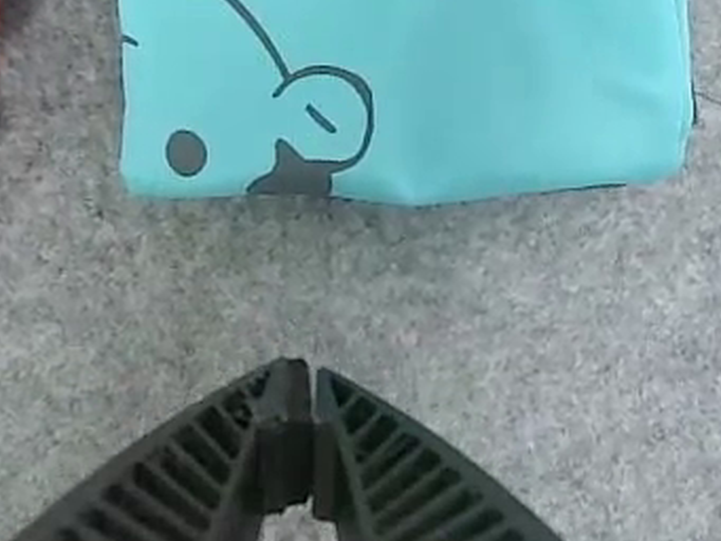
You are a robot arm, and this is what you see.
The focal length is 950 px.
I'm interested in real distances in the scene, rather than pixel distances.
- line length point (595,91) to point (664,250): 7.9 centimetres
- point (690,404) depth estimate: 29.9 centimetres
- 3D distance between point (690,404) and point (629,493): 3.4 centimetres
- point (681,415) depth estimate: 29.9 centimetres
- farther of point (595,91) and point (603,337): Point (603,337)
- estimated depth of point (629,493): 29.5 centimetres
